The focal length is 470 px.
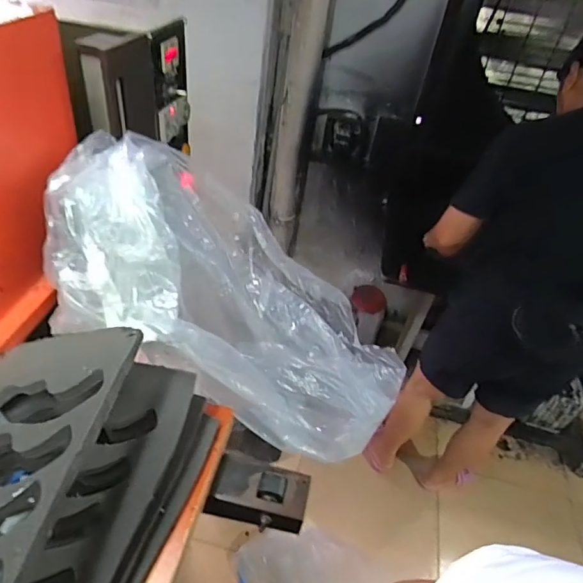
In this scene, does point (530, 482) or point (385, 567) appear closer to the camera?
point (385, 567)

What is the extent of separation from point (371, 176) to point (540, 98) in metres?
0.606

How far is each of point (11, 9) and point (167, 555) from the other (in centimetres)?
63.6

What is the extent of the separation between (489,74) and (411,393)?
3.335 ft

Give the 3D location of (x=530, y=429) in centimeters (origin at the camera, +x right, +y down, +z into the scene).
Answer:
(100.3, 57.7, 198.8)

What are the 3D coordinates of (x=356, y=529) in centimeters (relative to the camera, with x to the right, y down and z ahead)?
(19.9, 73.2, 145.9)

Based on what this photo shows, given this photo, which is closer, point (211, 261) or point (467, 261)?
point (211, 261)

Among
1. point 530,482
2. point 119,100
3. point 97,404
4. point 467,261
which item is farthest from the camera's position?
point 530,482

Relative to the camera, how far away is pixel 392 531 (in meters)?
1.463

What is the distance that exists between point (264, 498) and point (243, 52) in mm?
1223

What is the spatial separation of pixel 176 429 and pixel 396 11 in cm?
136.5

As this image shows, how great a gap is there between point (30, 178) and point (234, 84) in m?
0.958

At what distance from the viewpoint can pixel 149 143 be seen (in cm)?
62.7

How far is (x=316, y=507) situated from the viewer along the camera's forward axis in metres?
1.488

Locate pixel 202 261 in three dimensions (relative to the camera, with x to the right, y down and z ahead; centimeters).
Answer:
(-12.3, -4.2, 65.7)

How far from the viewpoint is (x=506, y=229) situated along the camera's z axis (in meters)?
0.990

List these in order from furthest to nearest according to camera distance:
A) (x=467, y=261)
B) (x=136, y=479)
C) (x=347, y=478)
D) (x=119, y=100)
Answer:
(x=347, y=478), (x=467, y=261), (x=119, y=100), (x=136, y=479)

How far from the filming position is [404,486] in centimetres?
167.8

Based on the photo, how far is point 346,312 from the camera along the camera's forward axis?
88.3 cm

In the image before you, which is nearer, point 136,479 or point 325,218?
point 136,479

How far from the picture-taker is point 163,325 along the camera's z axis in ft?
1.832

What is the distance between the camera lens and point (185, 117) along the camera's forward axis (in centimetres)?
83.2

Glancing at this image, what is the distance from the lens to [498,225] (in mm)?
1004
